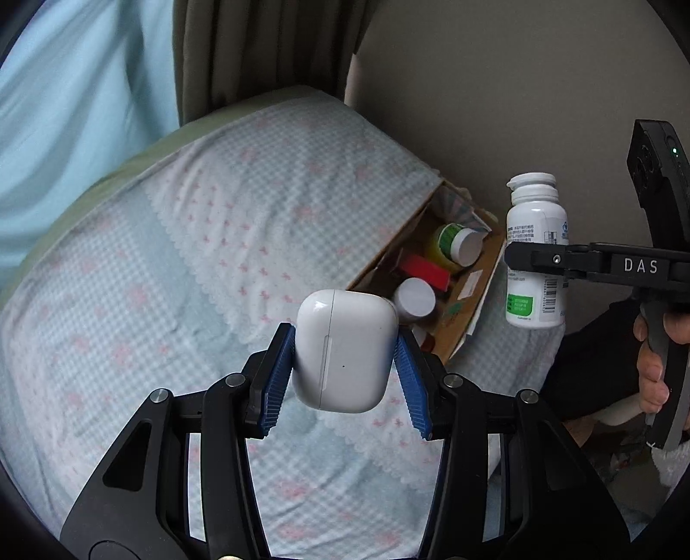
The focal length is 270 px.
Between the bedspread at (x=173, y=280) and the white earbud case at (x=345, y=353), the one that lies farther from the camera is the bedspread.
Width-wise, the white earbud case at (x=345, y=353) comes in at 0.040 m.
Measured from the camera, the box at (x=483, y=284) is 0.396 m away.
